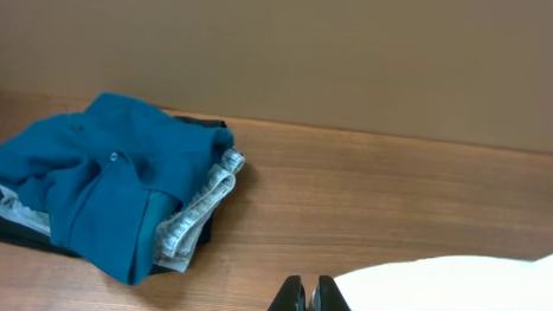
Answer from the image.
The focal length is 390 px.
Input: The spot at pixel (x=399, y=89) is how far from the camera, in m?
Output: 0.616 meters
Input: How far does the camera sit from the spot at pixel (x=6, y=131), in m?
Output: 0.660 meters
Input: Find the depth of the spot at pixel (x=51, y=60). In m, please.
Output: 0.658 meters
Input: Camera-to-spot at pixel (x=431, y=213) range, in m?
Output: 0.588 meters
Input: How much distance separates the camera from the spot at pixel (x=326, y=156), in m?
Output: 0.656 meters
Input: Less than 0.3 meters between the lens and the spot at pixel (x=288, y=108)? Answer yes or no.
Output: no
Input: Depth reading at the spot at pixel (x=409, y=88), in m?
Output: 0.611 meters
